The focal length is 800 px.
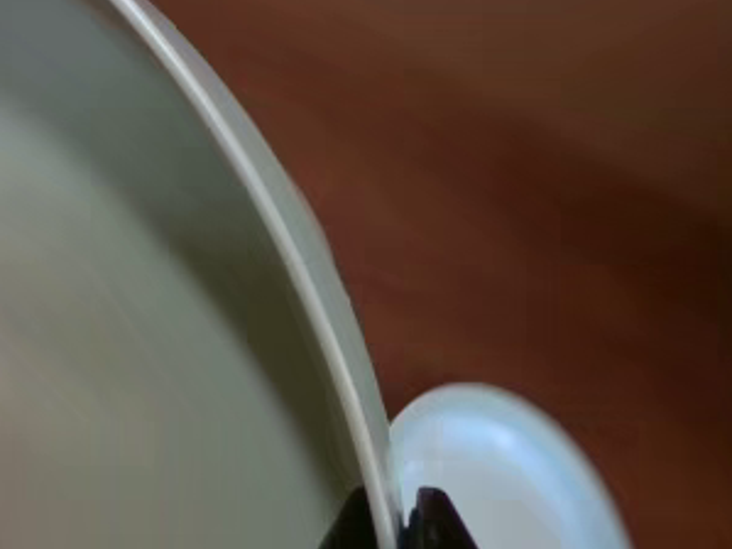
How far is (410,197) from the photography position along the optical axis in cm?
51.9

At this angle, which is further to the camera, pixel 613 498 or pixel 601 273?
pixel 601 273

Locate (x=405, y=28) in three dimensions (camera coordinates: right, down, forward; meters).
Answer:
(0.030, -0.186, 0.590)

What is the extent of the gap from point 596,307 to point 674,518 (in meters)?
0.156

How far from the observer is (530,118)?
2.224 ft

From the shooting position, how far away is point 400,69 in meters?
0.593

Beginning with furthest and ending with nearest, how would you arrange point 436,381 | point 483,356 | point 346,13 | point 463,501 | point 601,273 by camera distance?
point 601,273 → point 346,13 → point 483,356 → point 436,381 → point 463,501

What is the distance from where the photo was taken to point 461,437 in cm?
41.6

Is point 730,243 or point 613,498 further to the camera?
point 730,243

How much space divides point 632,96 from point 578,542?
39.6 cm

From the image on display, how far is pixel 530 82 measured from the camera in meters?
0.646

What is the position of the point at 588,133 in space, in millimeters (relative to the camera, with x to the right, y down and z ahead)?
(201, -127, 703)

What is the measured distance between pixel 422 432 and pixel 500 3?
1.118ft

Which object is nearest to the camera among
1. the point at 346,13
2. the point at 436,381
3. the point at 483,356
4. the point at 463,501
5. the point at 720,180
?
the point at 463,501

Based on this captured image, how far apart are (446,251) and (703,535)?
0.255m

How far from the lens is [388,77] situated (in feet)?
1.893

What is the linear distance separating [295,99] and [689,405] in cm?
37.4

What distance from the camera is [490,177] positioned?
0.594m

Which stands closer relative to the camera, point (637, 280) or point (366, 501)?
point (366, 501)

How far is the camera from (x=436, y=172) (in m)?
0.553

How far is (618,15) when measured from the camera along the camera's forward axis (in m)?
0.595

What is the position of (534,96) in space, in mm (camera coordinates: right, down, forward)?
(143, -150, 660)

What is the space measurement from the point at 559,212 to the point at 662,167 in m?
0.184
